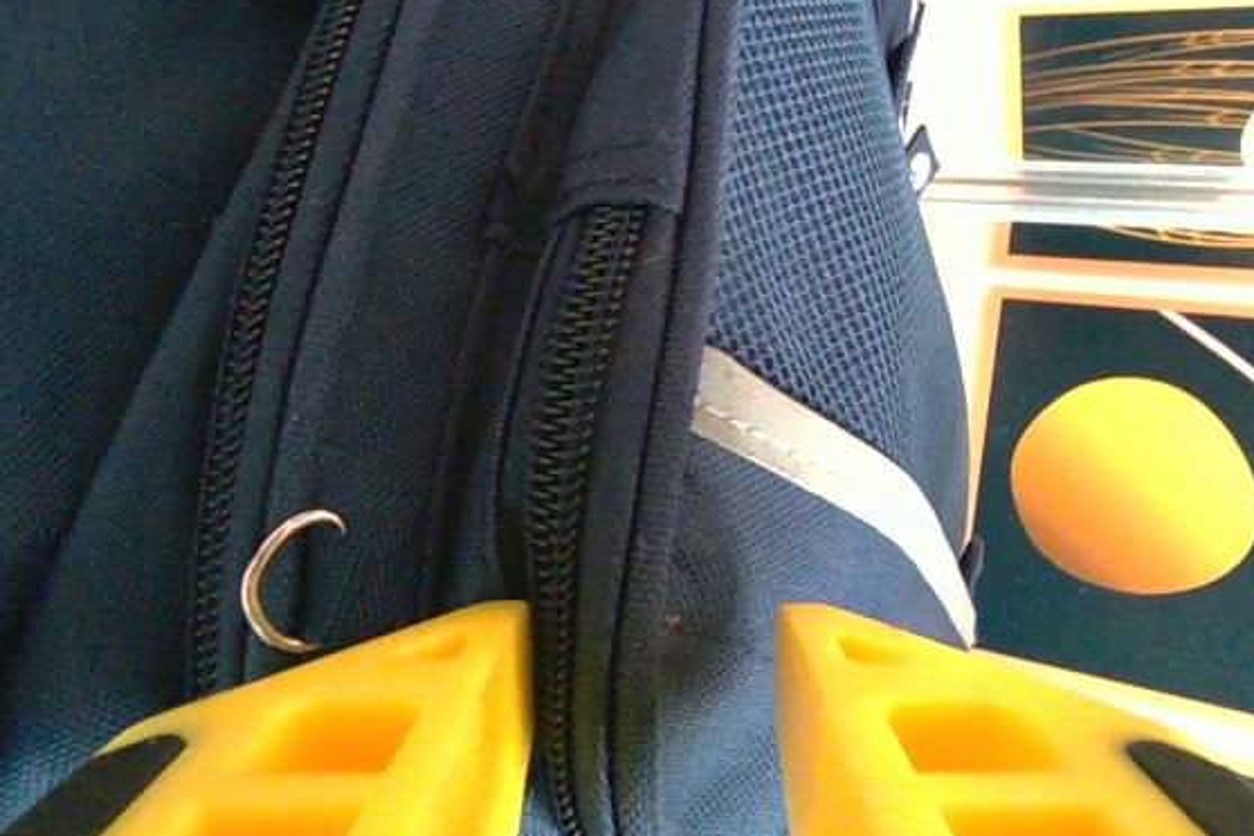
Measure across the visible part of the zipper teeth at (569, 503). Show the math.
Actual size ~ 5.8 cm
Opposite edges: (546, 766), (596, 209)
Size in pixels = sqrt((596 - 546)**2 + (766 - 209)**2) = 559 px
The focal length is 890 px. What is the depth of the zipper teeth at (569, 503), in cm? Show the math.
Depth = focal length * actual size / size in pixels = 890 * 5.8 / 559 = 9.2 cm
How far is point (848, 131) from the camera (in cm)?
11.7
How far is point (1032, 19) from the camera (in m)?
0.626
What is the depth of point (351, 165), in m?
0.104
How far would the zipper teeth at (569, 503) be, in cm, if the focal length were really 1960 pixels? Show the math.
Depth = focal length * actual size / size in pixels = 1960 * 5.8 / 559 = 20.3 cm
